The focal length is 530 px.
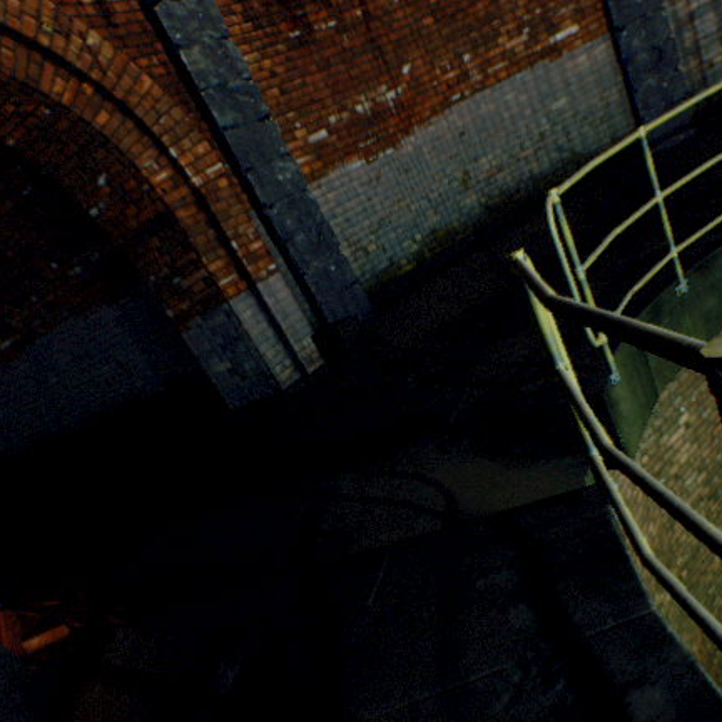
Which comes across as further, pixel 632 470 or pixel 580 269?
pixel 580 269

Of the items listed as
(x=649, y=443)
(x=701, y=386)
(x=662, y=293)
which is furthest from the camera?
(x=701, y=386)

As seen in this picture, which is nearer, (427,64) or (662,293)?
(662,293)

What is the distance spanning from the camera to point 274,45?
6.49m

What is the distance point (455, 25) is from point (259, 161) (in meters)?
3.39

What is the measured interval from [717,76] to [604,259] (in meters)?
3.92

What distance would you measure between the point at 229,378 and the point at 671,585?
5333mm

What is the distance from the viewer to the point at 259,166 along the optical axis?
602 cm

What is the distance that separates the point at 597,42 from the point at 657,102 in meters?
1.15

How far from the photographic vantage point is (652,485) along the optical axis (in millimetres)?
1294

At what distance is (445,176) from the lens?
24.5 ft

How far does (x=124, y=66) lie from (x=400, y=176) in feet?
10.6

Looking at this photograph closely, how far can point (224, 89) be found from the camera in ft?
19.4

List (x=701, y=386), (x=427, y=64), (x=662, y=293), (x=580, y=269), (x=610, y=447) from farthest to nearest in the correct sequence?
(x=427, y=64) > (x=701, y=386) > (x=662, y=293) > (x=580, y=269) > (x=610, y=447)

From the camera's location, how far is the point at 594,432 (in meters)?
1.66

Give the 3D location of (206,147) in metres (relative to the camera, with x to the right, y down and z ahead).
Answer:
(-1.47, -2.03, 5.72)

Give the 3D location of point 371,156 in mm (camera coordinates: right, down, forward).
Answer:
(182, -2476, 7041)

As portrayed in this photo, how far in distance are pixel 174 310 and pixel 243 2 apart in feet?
10.9

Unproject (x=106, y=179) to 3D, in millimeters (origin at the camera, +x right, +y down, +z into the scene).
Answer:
(-2373, -1656, 5578)

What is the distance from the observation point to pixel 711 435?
16.8 ft

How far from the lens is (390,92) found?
7139 mm

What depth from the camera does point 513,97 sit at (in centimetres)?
761
